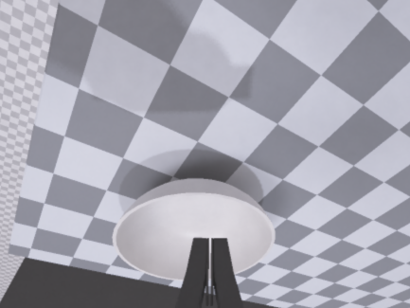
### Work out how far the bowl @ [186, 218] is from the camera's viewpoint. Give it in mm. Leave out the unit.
291

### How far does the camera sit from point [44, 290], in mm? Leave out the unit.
587

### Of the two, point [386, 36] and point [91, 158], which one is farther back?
point [91, 158]

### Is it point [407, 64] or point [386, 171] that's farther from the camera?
point [386, 171]

